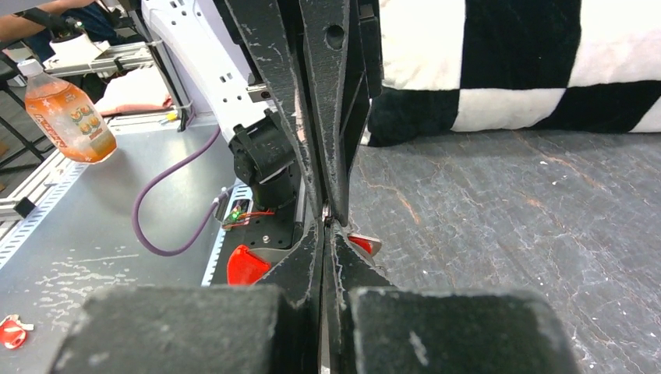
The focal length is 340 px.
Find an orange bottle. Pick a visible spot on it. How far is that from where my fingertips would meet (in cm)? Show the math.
Where the fingertips would meet: pixel (325, 226), depth ≈ 15.0 cm
Orange bottle: pixel (61, 109), depth ≈ 60.1 cm
Forward = object depth - fingertip depth = 60.1 - 15.0 = 45.1 cm
Right of the fingertips ≈ -48.0 cm
Down from the fingertips ≈ -15.8 cm
Distance = sqrt(forward^2 + right^2 + down^2) = sqrt(45.1^2 + (-48.0)^2 + (-15.8)^2) = 67.7 cm
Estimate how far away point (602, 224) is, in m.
0.437
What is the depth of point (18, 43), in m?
1.115
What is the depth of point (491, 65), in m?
0.477
